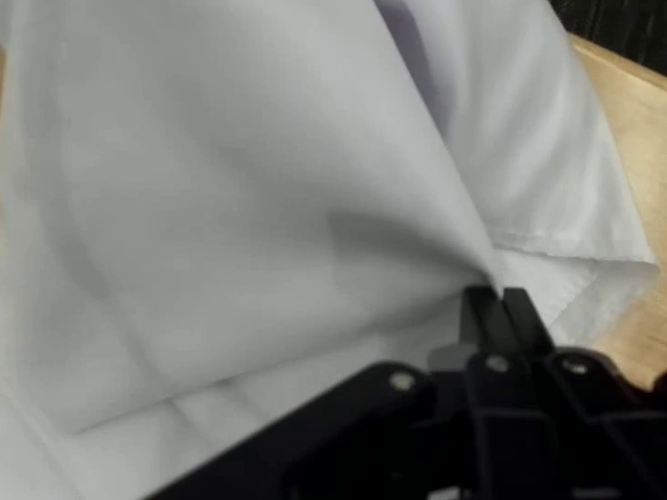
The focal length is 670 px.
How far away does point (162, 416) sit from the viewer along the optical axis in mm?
239

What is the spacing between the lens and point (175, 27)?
0.192 meters

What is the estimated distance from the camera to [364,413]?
10.8 centimetres

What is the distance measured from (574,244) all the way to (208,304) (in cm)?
12.0

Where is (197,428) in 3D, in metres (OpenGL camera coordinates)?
(-0.047, -0.062, -0.237)

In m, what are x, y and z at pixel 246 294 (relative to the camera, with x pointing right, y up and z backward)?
(-0.027, -0.014, -0.213)

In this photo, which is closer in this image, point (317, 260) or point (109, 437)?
point (317, 260)

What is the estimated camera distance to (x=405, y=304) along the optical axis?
198 mm

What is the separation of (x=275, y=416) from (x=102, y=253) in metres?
0.078

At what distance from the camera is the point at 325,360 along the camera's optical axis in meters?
0.221

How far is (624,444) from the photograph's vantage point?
93 mm

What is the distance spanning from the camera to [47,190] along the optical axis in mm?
217

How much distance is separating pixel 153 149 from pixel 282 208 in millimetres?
44

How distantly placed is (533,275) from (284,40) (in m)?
0.109

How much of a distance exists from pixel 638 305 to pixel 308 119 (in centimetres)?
14.0

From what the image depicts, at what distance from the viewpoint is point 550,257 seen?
0.219 meters

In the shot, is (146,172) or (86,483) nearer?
(146,172)

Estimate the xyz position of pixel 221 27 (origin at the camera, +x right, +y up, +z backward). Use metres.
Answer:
(-0.030, 0.060, -0.185)

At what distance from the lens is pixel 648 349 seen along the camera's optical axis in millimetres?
235

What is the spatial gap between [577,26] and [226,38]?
132.2 cm
